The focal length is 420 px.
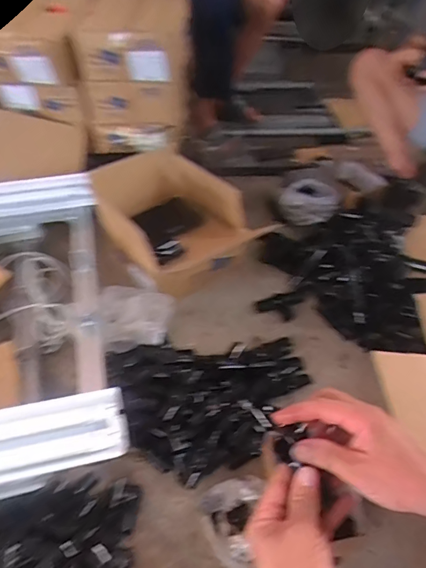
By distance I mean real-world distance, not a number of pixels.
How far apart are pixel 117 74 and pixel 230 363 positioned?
3.315 ft

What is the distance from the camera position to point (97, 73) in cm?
138.3

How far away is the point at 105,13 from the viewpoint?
137.5 centimetres

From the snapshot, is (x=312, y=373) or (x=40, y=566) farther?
(x=312, y=373)

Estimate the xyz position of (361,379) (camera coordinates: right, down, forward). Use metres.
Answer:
(0.347, 0.223, 0.970)

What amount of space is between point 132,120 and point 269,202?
0.557 m

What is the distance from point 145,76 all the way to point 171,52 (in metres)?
0.207

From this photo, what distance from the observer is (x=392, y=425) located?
39.1 centimetres

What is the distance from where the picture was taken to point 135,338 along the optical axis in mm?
1019

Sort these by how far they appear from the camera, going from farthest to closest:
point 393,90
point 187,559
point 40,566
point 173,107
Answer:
point 393,90
point 173,107
point 187,559
point 40,566

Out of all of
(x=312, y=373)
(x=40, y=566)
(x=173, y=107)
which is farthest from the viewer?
(x=173, y=107)

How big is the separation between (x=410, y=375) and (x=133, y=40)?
4.097ft

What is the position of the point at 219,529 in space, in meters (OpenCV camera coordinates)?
(0.011, 0.439, 0.734)

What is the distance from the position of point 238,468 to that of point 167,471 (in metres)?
0.139

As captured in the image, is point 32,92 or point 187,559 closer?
point 187,559

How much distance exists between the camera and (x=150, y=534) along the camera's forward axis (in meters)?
0.728

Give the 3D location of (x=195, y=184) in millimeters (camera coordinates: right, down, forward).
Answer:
(-54, -299, 1288)

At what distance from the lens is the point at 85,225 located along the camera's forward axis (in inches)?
47.24

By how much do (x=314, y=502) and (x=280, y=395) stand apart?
0.542m

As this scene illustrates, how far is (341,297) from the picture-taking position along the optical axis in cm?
108.8

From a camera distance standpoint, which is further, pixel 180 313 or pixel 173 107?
pixel 173 107

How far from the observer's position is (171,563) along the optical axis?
2.252 ft

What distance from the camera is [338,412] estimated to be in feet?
1.308
